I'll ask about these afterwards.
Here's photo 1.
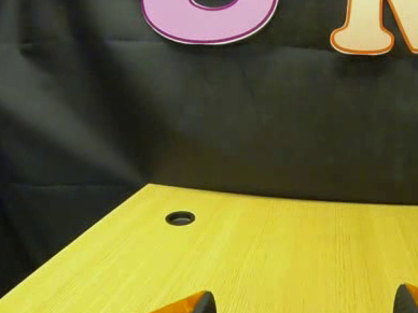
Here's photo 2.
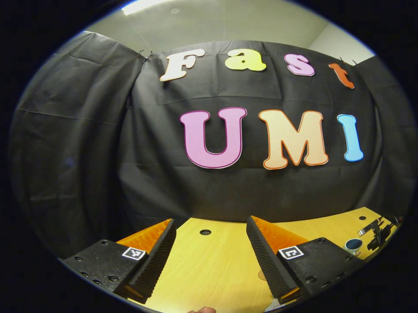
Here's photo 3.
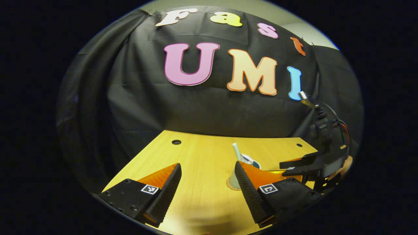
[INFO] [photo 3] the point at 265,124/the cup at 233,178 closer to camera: The cup at 233,178.
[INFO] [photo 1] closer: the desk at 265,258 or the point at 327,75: The desk at 265,258.
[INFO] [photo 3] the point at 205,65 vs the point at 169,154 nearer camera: The point at 169,154.
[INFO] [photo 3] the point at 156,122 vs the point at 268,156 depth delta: 13.5cm.
